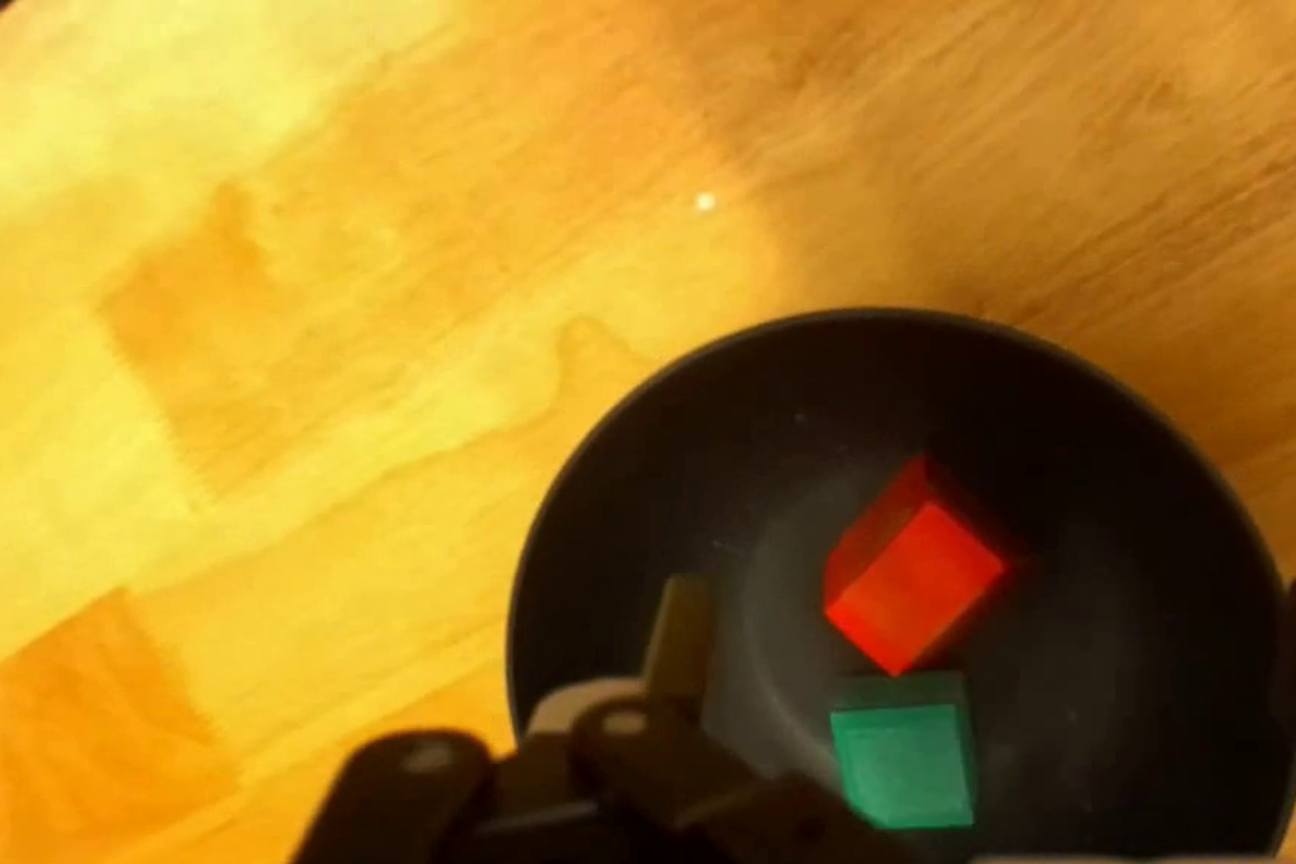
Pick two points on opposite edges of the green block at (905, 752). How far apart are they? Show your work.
Real span ≈ 3.4 cm
Endpoints: (833, 756), (970, 749)
Apparent span = √((970 - 833)² + (756 - 749)²) = 137 px
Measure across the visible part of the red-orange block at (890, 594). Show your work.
Real span ≈ 3.9 cm
Endpoints: (848, 640), (963, 516)
Apparent span = √((963 - 848)² + (640 - 516)²) = 169 px
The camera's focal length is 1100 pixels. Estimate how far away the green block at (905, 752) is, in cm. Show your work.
Distance from the camera = focal length × real span / apparent span = 1100 × 3.4 / 137 = 27.3 cm
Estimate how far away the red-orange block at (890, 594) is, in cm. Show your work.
Distance from the camera = focal length × real span / apparent span = 1100 × 3.9 / 169 = 25.4 cm
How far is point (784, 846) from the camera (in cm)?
8.9
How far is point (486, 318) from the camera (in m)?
0.292
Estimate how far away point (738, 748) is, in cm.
29.0
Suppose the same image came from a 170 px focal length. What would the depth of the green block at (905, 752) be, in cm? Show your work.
Distance from the camera = focal length × real span / apparent span = 170 × 3.4 / 137 = 4.2 cm
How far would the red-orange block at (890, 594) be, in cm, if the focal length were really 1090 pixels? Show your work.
Distance from the camera = focal length × real span / apparent span = 1090 × 3.9 / 169 = 25.2 cm
